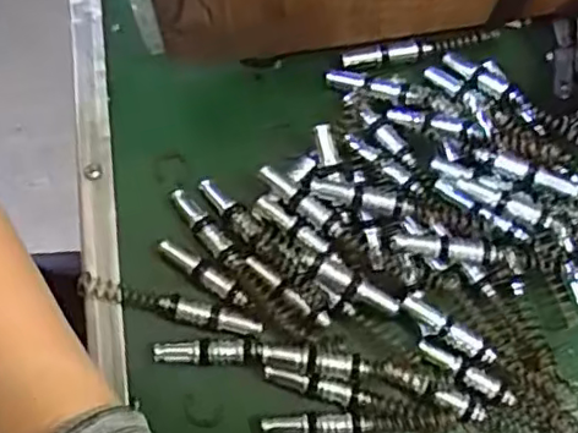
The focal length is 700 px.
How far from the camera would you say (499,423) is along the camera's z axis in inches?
12.20

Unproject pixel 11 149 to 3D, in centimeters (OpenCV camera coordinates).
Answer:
(-46.8, -11.3, 120.4)

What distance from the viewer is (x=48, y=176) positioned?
1191 mm

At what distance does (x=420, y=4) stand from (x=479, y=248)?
0.119 meters

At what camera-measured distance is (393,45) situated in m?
0.358

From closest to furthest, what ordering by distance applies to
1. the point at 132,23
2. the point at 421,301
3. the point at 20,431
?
the point at 20,431 < the point at 421,301 < the point at 132,23

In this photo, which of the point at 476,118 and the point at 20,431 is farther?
the point at 476,118

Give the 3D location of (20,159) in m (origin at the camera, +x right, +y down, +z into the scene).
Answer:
(-0.453, -0.096, 1.200)

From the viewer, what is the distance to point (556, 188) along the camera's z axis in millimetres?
310

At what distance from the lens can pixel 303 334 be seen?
1.055 feet

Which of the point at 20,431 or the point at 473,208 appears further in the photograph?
the point at 473,208

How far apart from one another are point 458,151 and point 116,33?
0.189 meters

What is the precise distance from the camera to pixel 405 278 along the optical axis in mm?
320

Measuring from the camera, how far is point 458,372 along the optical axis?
31.0 centimetres

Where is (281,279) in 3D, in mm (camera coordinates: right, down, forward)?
(-4, 29, 325)

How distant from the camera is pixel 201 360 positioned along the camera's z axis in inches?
12.56

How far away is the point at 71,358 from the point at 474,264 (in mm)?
174

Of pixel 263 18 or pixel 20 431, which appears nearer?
pixel 20 431

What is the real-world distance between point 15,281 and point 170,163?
0.386ft

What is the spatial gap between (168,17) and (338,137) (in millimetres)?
96

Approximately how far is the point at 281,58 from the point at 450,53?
0.288 ft

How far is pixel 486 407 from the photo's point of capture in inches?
12.20

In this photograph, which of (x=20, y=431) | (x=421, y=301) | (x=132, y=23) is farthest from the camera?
(x=132, y=23)
